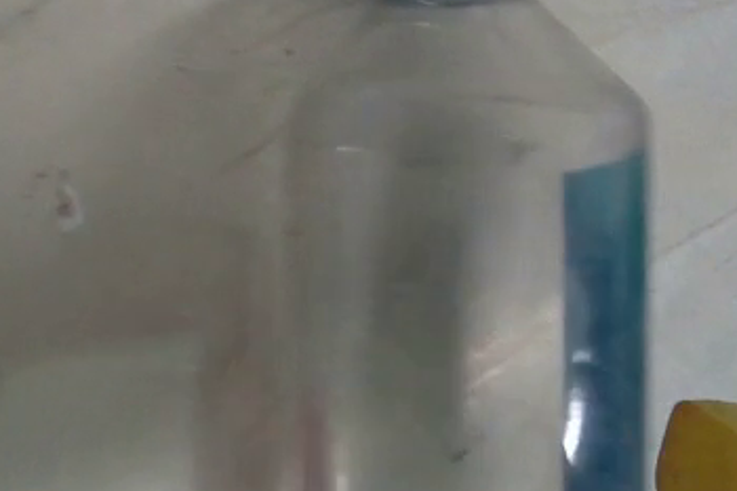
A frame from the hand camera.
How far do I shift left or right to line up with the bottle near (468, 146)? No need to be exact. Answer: right by 4 centimeters
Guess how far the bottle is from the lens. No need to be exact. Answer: 17 centimeters
